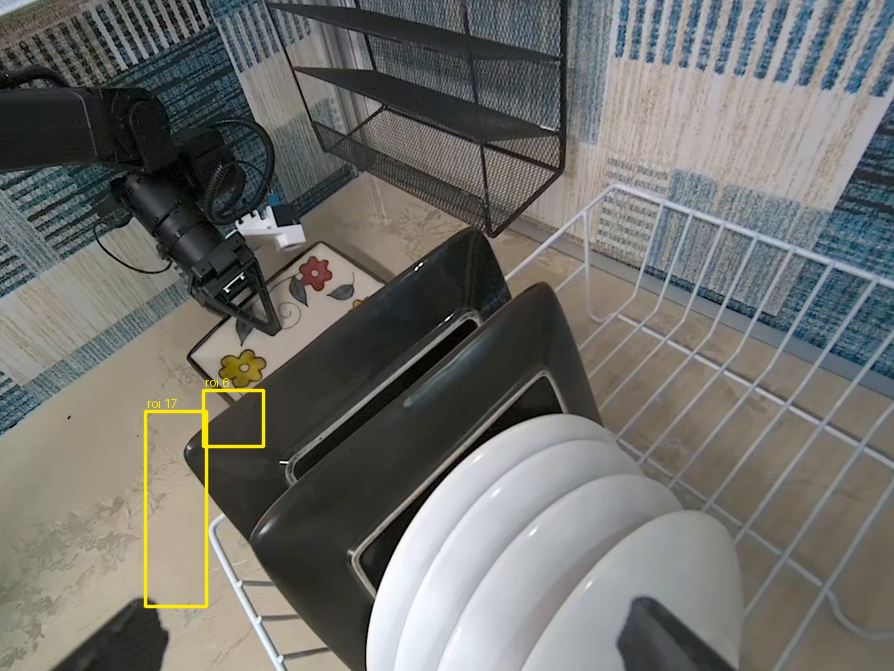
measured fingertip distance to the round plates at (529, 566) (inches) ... 5.1
